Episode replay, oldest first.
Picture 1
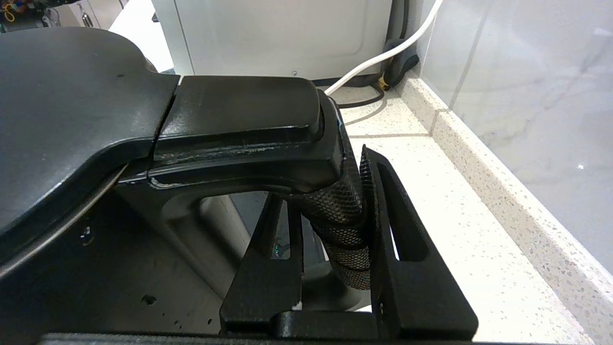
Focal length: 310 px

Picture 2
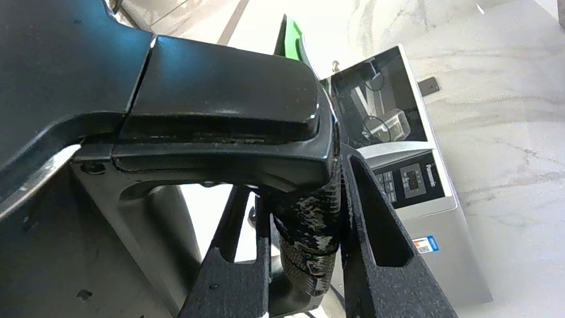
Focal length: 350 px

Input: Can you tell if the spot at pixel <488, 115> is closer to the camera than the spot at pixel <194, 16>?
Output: yes
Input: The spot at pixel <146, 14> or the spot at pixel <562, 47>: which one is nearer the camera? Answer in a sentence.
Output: In this photo, of the spot at pixel <146, 14> and the spot at pixel <562, 47>, the one closer to the camera is the spot at pixel <562, 47>.
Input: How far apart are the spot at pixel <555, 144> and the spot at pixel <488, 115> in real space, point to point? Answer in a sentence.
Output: As the crow flies, the spot at pixel <555, 144> to the spot at pixel <488, 115> is 19.5 cm.
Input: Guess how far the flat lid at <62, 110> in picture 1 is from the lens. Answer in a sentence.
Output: The distance from the camera to the flat lid at <62, 110> in picture 1 comes out to 8.1 cm.
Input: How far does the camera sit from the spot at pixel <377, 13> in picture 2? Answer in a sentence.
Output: The spot at pixel <377, 13> in picture 2 appears at a camera distance of 146.8 cm.
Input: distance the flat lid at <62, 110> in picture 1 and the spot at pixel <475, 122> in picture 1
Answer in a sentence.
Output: The flat lid at <62, 110> in picture 1 and the spot at pixel <475, 122> in picture 1 are 40.8 cm apart.
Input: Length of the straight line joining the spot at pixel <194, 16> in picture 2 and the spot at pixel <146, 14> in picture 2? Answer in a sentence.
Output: Measured point to point, the spot at pixel <194, 16> in picture 2 and the spot at pixel <146, 14> in picture 2 are 24.3 cm apart.
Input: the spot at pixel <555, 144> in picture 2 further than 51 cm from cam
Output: yes
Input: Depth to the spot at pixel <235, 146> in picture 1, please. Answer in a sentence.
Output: The camera is separated from the spot at pixel <235, 146> in picture 1 by 8.0 cm.
